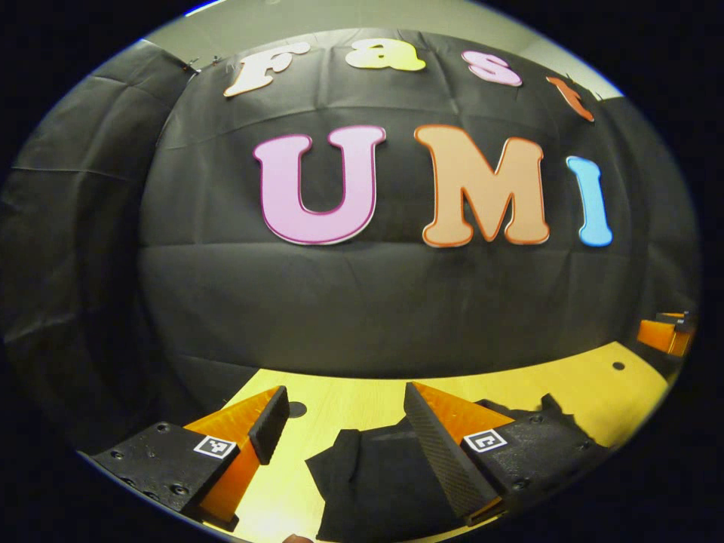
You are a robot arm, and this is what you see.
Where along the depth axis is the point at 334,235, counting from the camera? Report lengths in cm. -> About 45 centimeters.
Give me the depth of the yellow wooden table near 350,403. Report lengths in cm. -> About 38 centimeters.
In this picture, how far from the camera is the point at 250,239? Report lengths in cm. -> About 46 centimeters.
